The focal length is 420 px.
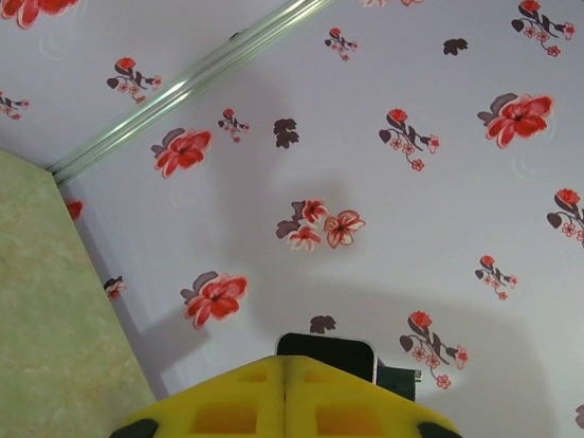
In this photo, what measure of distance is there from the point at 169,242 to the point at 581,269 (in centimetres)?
65.8

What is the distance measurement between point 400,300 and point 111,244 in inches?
20.20

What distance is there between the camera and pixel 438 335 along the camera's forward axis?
636 millimetres

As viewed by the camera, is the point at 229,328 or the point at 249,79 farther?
the point at 249,79

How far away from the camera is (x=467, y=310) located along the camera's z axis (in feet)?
2.093

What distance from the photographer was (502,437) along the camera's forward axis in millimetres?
595

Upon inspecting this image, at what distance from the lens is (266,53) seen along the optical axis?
30.73 inches

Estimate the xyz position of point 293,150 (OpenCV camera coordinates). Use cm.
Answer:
(0.2, -12.0, 73.5)

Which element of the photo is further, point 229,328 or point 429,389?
point 229,328

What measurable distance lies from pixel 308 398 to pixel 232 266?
64.4 centimetres

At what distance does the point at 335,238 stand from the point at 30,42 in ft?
1.722

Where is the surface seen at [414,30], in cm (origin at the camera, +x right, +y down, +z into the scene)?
(21.9, -33.9, 75.1)

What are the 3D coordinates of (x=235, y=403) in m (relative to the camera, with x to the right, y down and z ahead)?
(-0.010, 0.032, 0.071)

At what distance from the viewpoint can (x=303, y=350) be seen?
174 millimetres

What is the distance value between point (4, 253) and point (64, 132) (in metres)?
0.297

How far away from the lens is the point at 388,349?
64.2 cm

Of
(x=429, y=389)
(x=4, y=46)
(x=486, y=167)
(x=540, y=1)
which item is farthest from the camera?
(x=540, y=1)

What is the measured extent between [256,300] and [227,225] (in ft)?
0.456

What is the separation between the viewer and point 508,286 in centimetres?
63.6

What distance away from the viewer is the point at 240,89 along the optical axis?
77.3 cm

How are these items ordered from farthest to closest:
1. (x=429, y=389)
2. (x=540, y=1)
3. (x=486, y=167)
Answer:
(x=540, y=1)
(x=486, y=167)
(x=429, y=389)

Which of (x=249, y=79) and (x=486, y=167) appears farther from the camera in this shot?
(x=249, y=79)

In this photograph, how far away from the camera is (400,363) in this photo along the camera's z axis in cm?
63.6
